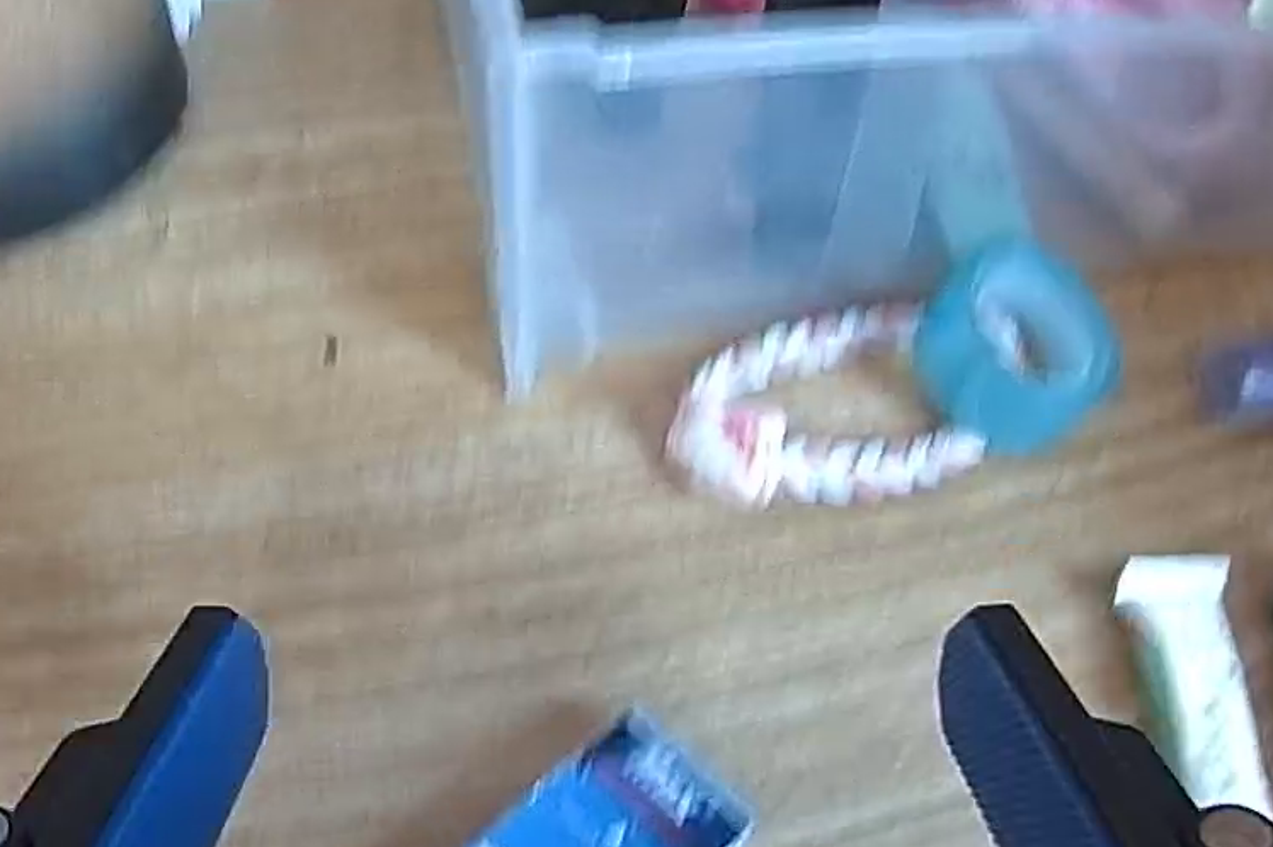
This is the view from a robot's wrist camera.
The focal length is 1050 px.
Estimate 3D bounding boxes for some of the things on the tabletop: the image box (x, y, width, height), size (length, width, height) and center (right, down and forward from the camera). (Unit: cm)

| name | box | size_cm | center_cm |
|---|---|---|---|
| blue tape roll | [912, 240, 208, 214] | [4.0, 3.5, 2.4] | [7.5, -1.2, 19.4] |

